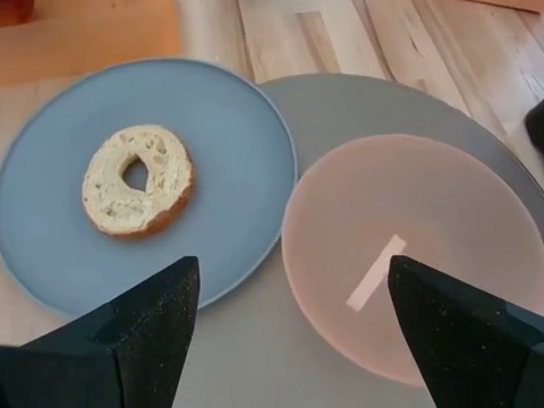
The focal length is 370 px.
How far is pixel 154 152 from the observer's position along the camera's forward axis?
1.076ft

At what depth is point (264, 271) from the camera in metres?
0.300

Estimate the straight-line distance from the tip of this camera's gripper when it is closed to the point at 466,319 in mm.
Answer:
47

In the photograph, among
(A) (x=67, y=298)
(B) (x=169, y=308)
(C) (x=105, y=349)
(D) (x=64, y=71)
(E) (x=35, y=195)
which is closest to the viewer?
(C) (x=105, y=349)

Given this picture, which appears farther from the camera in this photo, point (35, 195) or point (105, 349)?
point (35, 195)

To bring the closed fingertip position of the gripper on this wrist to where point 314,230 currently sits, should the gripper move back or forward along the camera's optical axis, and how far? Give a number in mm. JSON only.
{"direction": "forward", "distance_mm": 169}

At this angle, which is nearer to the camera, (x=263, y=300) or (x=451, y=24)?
(x=263, y=300)

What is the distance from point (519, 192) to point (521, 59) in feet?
0.568

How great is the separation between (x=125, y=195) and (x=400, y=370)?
0.242m

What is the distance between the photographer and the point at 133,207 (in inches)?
11.86

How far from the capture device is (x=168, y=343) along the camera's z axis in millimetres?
80

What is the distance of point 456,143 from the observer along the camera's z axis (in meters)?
0.359

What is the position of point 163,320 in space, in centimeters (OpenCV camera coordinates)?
(-2.3, 2.4, 7.7)

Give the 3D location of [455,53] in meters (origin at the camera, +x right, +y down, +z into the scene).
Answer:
(0.204, -0.167, 0.413)

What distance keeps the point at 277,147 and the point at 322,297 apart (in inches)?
5.67

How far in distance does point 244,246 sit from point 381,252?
0.114 metres

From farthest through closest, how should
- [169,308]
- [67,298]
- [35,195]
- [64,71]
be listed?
[64,71] > [35,195] > [67,298] > [169,308]

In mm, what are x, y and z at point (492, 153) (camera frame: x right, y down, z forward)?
(211, -48, 355)

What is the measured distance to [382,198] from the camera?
0.308 meters

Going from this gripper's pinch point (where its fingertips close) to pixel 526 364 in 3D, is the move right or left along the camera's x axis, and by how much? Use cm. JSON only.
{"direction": "right", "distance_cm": 3.3}

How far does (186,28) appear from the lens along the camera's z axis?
43.0 cm

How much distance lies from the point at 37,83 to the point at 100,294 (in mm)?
257

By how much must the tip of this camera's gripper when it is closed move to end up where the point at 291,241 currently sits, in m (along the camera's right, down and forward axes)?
(0.005, 0.007, 0.144)

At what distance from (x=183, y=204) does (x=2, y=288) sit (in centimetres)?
16.2

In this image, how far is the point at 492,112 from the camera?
378mm

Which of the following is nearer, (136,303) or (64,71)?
(136,303)

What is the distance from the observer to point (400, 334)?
10.83 inches
